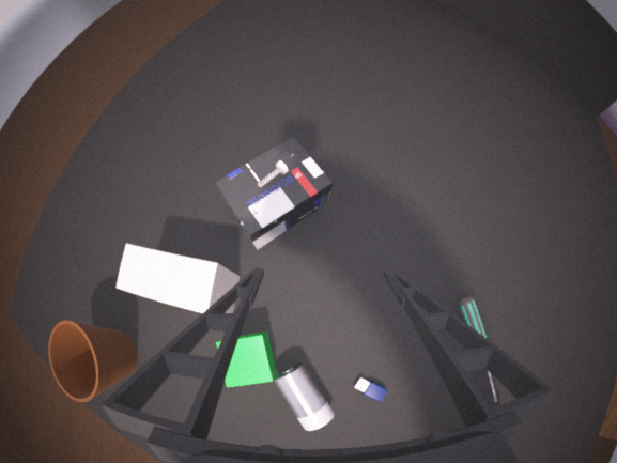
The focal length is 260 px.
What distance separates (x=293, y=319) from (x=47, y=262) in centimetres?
37.2

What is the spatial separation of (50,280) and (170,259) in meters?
0.273

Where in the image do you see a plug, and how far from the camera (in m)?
(371, 389), 0.220 m

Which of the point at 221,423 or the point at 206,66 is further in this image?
the point at 206,66

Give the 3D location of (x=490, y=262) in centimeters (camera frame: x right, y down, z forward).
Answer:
(23.1, 3.8, 27.4)

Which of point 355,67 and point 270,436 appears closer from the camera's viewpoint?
point 270,436

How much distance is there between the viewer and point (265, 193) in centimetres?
23.0

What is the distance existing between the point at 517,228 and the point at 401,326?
0.231m

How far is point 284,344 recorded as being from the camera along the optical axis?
0.239m

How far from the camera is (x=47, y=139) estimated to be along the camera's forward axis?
139.6cm

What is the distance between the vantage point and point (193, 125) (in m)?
0.311

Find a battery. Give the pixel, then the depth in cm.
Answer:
(304, 397), 19.6 cm

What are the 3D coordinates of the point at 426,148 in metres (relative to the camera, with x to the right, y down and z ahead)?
(0.158, -0.114, 0.316)

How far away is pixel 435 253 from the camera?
0.897ft

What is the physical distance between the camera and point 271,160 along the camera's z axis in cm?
24.0

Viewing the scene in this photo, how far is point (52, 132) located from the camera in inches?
55.86

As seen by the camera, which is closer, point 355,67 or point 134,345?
point 134,345

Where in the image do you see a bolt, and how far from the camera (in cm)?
[274,173], 22.7 cm

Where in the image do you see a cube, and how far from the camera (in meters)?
[251, 360], 0.196 meters

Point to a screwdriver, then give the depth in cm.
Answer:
(475, 322), 23.4 cm

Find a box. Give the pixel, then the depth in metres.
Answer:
(278,194), 0.230 metres

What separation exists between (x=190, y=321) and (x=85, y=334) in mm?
112

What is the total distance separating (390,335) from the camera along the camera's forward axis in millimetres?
246
